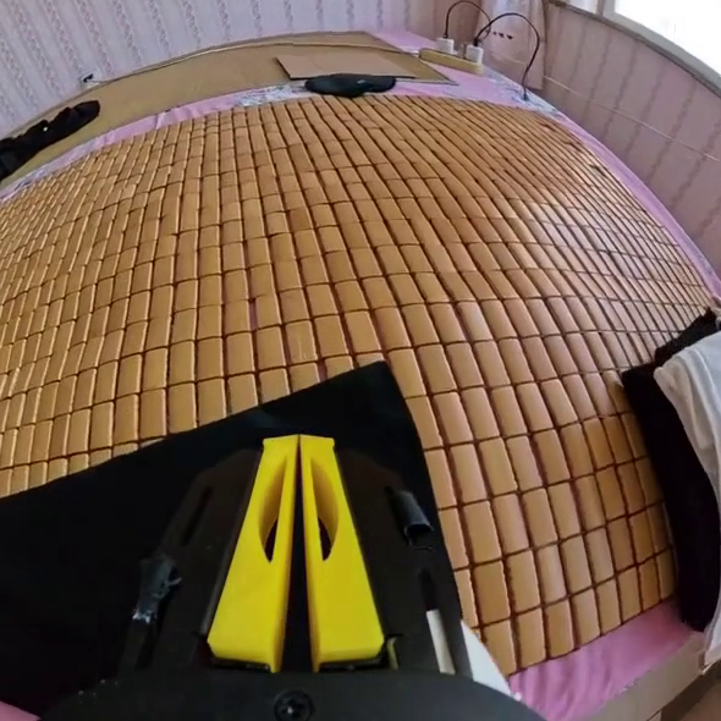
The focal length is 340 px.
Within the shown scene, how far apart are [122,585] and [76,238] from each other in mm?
432

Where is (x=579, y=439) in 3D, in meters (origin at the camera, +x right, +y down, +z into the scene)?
(0.175, 0.052, 0.241)

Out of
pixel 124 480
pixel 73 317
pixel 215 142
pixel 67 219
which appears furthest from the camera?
pixel 215 142

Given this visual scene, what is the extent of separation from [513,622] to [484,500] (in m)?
0.086

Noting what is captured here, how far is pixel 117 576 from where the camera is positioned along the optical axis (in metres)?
0.158

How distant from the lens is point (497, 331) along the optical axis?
28.7 centimetres

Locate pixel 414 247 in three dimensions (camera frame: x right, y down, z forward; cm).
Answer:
(5.4, -11.0, 33.4)

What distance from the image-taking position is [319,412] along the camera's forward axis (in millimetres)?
232

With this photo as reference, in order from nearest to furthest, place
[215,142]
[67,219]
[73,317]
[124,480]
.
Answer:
[124,480] → [73,317] → [67,219] → [215,142]

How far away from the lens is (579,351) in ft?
0.934

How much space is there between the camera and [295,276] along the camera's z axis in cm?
30.4

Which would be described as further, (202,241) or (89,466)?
(202,241)

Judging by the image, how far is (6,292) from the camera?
1.002 ft

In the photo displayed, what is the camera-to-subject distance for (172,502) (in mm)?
190

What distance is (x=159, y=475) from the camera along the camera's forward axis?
19.9 cm

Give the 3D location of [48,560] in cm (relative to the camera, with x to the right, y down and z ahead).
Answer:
(-23.2, 13.8, 15.4)

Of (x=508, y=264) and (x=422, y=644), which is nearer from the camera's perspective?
(x=422, y=644)

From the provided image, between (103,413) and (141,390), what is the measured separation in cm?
3.8

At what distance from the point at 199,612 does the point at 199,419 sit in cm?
19.6

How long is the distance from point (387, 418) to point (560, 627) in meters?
0.194

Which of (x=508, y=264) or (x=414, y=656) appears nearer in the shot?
(x=414, y=656)

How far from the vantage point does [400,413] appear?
9.35 inches

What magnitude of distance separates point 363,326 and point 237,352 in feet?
0.332
